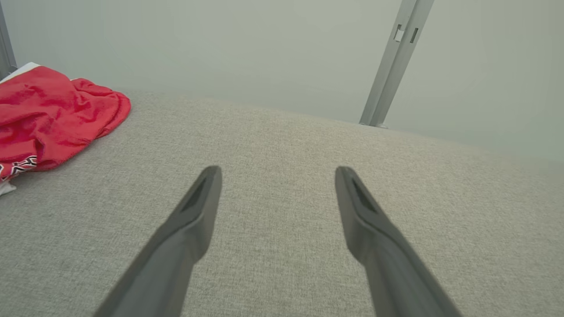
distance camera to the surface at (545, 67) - 25.4 in
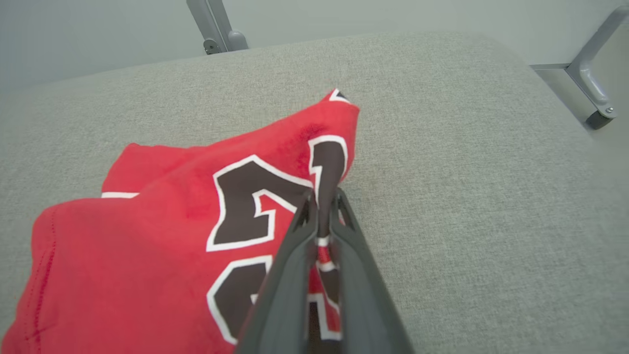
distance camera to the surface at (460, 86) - 9.4 in
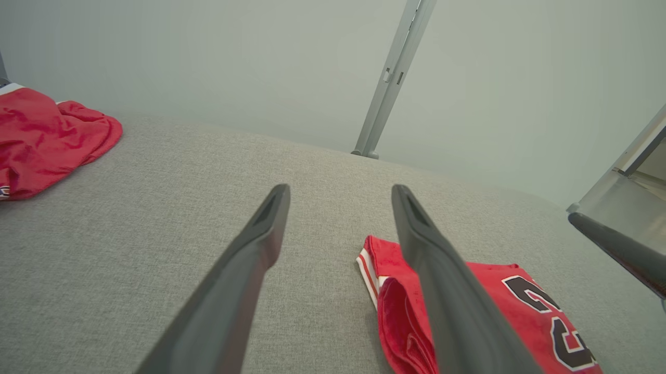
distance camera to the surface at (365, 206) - 13.2 in
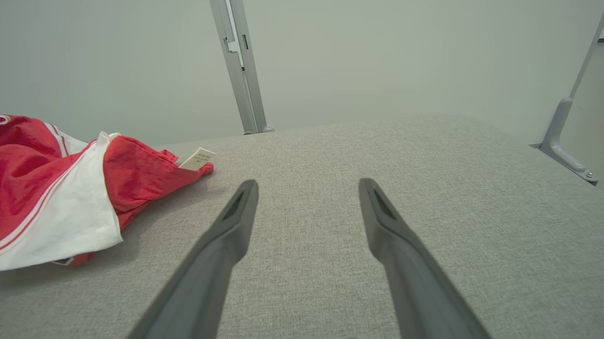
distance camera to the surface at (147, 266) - 8.7 in
